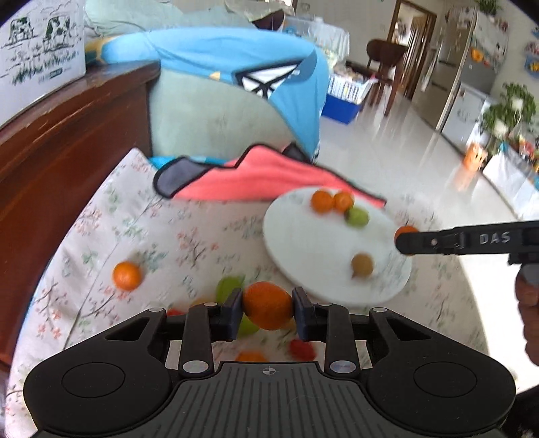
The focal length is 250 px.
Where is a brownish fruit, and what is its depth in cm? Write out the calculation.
Pixel: (362, 265)
Edges: (362, 252), (362, 278)
Size in the image = 278 - 252 = 26 px
Actual size ≈ 3.0 cm
Depth = focal length × actual size / size in the image = 250 × 3.0 / 26 = 28.8 cm
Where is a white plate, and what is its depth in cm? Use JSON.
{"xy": [320, 270], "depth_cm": 28.4}
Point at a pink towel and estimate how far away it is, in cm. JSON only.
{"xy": [252, 181], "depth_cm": 36.0}
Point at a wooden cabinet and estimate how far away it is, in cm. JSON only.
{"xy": [68, 151], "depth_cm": 20.6}
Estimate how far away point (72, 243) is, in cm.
21.9
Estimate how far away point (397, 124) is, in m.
2.093
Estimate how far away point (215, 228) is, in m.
0.314
